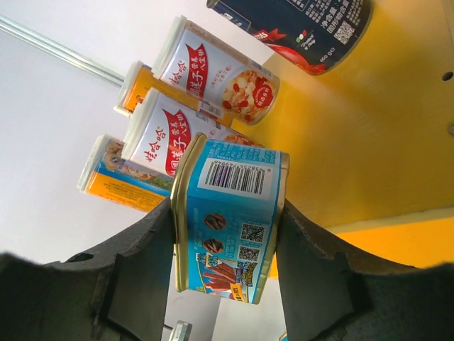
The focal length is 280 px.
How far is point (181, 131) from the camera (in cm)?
22.3
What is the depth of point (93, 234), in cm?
80.4
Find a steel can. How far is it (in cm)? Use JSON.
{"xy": [228, 197], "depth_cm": 12.0}
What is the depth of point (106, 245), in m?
0.084
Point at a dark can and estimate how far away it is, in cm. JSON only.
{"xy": [313, 33], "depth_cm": 20.1}
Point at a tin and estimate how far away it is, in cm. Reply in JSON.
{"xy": [163, 127], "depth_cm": 21.7}
